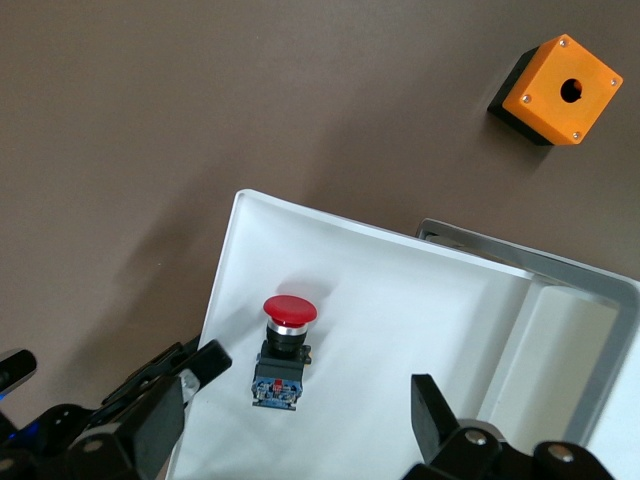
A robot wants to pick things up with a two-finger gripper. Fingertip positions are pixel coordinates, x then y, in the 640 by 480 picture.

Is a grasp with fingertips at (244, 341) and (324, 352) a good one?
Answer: Yes

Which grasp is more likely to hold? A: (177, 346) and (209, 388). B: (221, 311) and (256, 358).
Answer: A

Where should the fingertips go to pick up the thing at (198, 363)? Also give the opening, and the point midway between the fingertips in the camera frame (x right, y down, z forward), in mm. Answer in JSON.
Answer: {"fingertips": [[188, 335], [227, 379]], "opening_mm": 45, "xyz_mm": [-84, 86, 286]}

